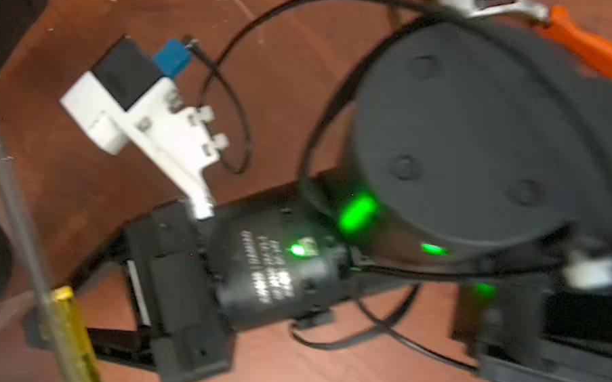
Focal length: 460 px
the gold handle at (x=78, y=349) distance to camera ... 5.9 in.
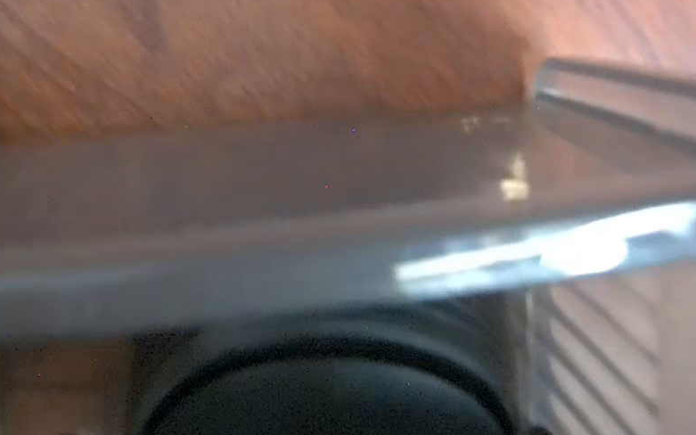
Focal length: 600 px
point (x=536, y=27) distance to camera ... 4.0 in.
